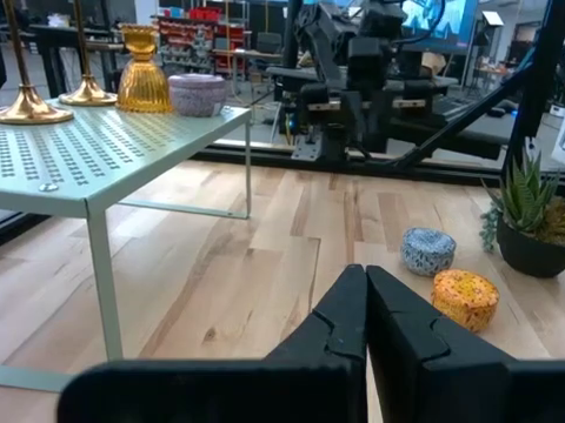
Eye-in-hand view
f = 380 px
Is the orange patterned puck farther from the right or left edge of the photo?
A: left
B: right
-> A
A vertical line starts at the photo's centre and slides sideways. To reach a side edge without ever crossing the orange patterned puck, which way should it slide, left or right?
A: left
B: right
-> A
